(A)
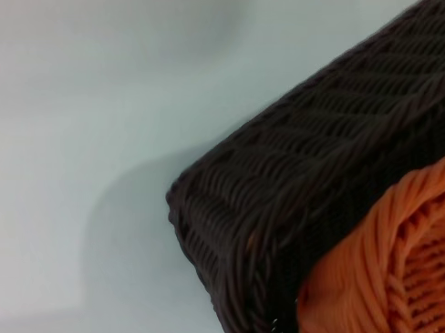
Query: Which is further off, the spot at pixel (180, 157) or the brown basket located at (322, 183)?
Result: spot at pixel (180, 157)
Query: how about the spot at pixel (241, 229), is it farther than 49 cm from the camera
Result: No.
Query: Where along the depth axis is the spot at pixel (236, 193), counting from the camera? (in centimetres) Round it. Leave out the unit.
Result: 24
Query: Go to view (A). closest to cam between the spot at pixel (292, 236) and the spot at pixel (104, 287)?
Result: spot at pixel (292, 236)
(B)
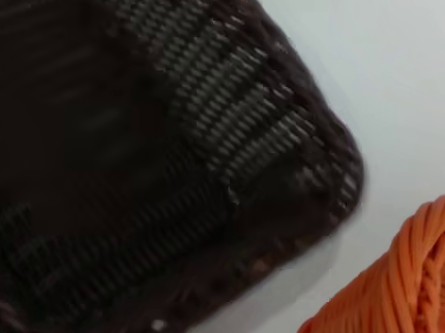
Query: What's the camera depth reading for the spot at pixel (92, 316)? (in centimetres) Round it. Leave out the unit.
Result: 32
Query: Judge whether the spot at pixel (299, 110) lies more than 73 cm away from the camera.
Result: No.
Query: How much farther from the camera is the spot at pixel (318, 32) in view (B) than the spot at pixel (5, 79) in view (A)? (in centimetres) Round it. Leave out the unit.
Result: 25
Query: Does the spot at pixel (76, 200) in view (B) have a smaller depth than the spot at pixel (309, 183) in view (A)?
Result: No.
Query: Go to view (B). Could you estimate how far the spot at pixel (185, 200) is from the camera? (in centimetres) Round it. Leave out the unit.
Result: 37
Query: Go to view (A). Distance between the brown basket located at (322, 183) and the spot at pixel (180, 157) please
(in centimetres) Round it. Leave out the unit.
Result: 10
